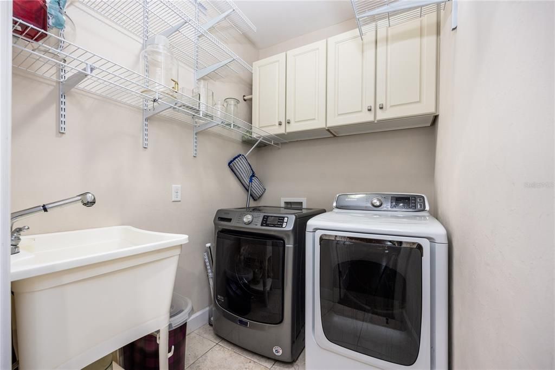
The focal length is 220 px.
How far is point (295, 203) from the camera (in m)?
2.295
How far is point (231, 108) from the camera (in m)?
1.895
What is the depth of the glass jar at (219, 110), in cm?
172.2
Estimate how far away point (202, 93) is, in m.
1.663
